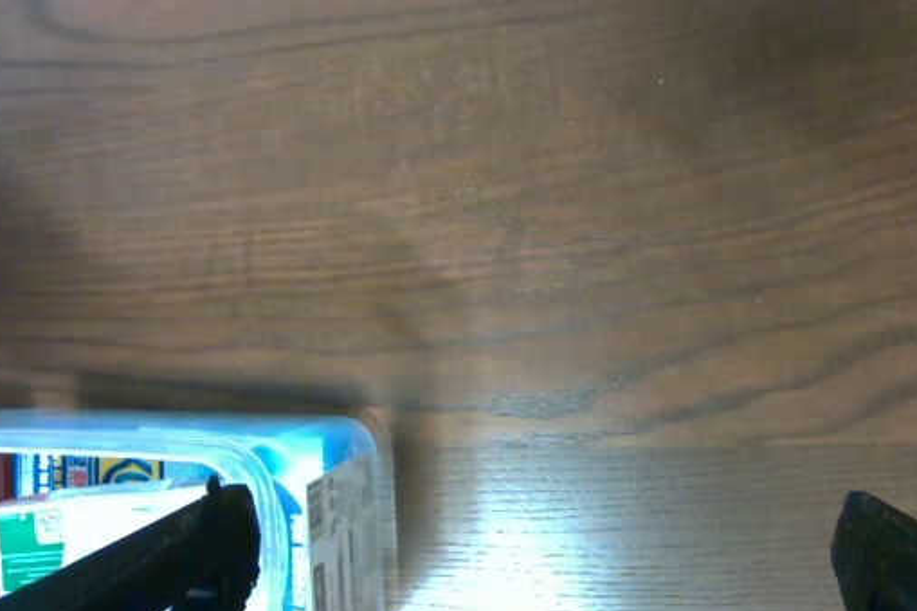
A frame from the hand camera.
What's the remaining forward stroke to the container @ 271,453? Answer in a sentence. -> The gripper's remaining advance to be level with the container @ 271,453 is 109 mm.
The container @ 271,453, left of the hand or right of it? Answer in a sentence. -> Relative to the end effector, the container @ 271,453 falls on the left.
